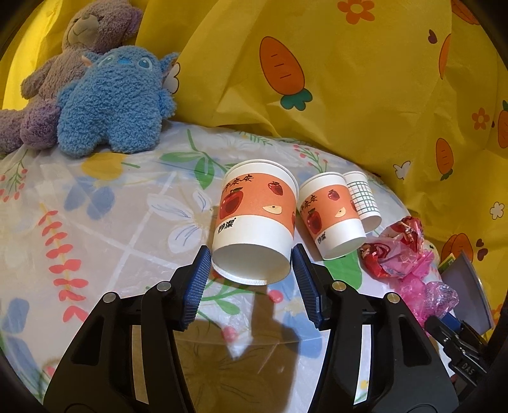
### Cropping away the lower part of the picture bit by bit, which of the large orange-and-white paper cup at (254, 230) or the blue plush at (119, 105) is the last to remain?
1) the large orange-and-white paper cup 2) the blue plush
2)

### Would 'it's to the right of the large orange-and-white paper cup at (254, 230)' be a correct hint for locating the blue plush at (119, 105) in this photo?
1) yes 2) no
2)

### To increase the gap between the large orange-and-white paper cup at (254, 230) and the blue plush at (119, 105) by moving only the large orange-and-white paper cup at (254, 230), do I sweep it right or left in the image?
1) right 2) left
1)

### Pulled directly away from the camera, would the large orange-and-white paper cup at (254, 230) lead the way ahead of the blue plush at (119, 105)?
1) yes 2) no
2)

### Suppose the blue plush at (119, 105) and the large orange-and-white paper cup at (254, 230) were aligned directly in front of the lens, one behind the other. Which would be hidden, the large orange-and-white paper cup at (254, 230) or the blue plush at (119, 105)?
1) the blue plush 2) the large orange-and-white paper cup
1)

